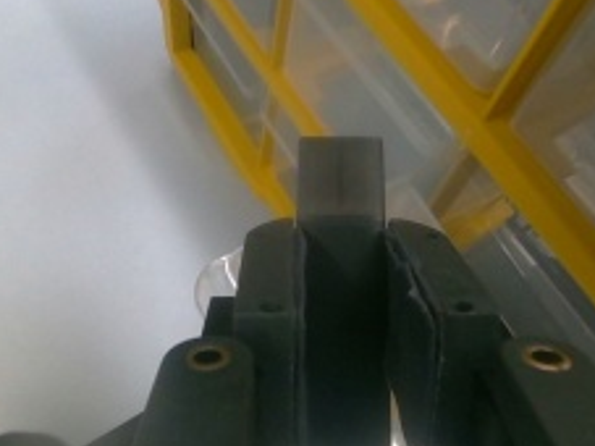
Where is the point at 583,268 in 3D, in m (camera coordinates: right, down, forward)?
(0.084, 0.014, 0.168)

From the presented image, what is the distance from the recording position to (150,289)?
36.7 centimetres

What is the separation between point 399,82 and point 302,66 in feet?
0.281

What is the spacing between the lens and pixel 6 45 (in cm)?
44.9

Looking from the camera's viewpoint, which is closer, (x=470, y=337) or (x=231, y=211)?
(x=470, y=337)

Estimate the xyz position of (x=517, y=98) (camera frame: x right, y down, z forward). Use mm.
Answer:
(66, -38, 173)

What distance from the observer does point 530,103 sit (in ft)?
0.562

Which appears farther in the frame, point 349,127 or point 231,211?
point 231,211

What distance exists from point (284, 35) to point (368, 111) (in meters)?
0.075

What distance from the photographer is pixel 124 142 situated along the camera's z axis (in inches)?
16.46

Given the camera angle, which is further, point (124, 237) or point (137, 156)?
point (137, 156)

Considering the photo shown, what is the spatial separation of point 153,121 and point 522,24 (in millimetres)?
317

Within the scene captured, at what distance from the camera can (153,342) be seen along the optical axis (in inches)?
13.81

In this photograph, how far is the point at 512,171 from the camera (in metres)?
0.180

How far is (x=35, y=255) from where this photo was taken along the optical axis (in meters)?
0.370

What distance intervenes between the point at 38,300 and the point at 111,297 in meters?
0.045

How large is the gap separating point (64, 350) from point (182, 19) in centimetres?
24.1

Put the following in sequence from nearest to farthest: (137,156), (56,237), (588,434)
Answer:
1. (588,434)
2. (56,237)
3. (137,156)

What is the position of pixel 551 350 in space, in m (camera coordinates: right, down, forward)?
(0.032, 0.016, 0.071)

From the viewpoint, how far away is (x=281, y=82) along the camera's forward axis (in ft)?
1.007

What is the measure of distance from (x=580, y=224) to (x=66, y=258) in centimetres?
31.0

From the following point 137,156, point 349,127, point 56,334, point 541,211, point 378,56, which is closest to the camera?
point 541,211

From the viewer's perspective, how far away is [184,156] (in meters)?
0.419
